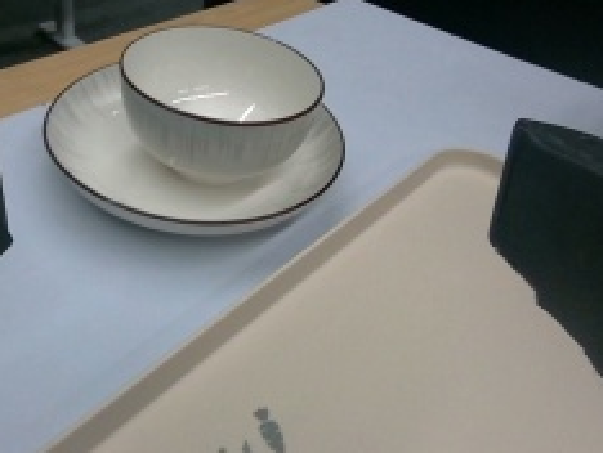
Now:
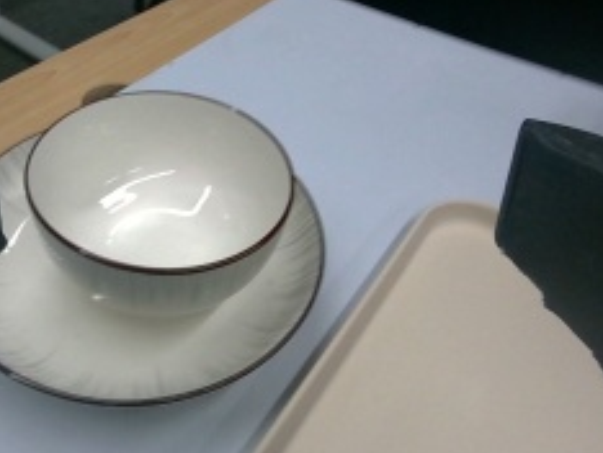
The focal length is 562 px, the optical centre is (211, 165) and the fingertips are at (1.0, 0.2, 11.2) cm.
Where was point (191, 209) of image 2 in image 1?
[239, 115]
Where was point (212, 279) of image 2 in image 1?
[253, 137]
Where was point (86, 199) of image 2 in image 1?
[164, 96]
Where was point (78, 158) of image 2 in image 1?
[156, 68]
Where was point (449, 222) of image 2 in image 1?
[453, 166]
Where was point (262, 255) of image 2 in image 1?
[294, 134]
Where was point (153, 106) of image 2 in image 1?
[217, 36]
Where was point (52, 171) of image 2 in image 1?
[140, 72]
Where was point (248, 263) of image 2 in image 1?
[283, 135]
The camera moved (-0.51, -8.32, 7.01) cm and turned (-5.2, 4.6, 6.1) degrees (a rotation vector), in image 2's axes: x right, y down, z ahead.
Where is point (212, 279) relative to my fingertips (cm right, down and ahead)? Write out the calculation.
Match in image 1: (253, 137)
Lens distortion: small
Without the rotation = (253, 137) rotated by (5.2, -4.6, -6.1) degrees = (202, 84)
Parallax in y = 84 - 279 = -195 px
Pixels from centre = 84 - 165 = -81 px
Depth = (focal length × move down - pixels from centre × move ahead) / parallax = (562 × (-8.32) - (-81) × 7.01) / (-195) = (-4675.84 - (-567.81)) / (-195) = -4108.03 / (-195) = 21.1 cm
Right of the camera = (x - centre x) × depth / focal length = (212 - 211) × 21.1 / 562 = 0.0 cm
Down from the camera = (y - centre y) × depth / focal length = (279 - 165) × 21.1 / 562 = 4.3 cm
Offset = (right, down, depth) - fingertips = (0.0, 4.3, 21.1) - (1.0, 0.2, 11.2) = (-1.0, 4.1, 9.9) cm
Would the fingertips close on that exact spot? no
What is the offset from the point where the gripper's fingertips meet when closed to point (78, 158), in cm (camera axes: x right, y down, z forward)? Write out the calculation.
Match in image 1: (156, 68)
Lens distortion: small
Without the rotation = (156, 68) rotated by (5.2, -4.6, -6.1) degrees = (95, 22)
Parallax in y = 22 - 158 = -136 px
Pixels from centre = 22 - 165 = -143 px
Depth = (focal length × move down - pixels from centre × move ahead) / parallax = (562 × (-8.32) - (-143) × 7.01) / (-136) = (-4675.84 - (-1002.43)) / (-136) = -3673.41 / (-136) = 27.0 cm
Right of the camera = (x - centre x) × depth / focal length = (78 - 211) × 27.0 / 562 = -6.4 cm
Down from the camera = (y - centre y) × depth / focal length = (158 - 165) × 27.0 / 562 = -0.3 cm
Offset = (right, down, depth) - fingertips = (-6.4, -0.3, 27.0) - (1.0, 0.2, 11.2) = (-7.4, -0.5, 15.8) cm
Would the fingertips close on that exact spot? no
